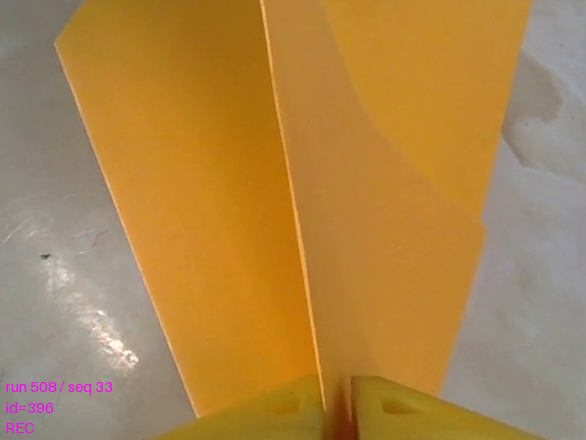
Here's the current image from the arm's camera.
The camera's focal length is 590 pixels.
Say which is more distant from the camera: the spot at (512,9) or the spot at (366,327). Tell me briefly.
I'd go with the spot at (512,9).

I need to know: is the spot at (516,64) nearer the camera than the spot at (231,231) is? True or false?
false

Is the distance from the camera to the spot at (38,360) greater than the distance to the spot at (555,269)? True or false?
false

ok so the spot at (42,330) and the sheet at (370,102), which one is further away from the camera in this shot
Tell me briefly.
I think the sheet at (370,102).

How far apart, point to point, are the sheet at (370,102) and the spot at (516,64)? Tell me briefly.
About 45 millimetres.

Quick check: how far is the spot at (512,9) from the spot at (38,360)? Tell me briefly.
Around 138 millimetres, point to point.

